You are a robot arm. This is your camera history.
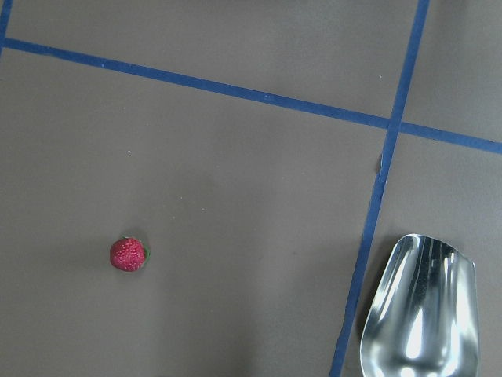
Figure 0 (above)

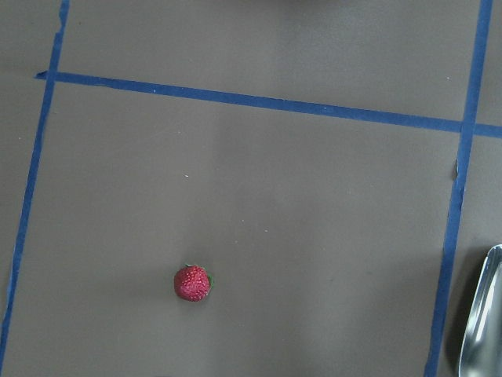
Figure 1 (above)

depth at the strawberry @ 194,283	31.2 cm
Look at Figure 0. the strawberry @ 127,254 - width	3.3 cm
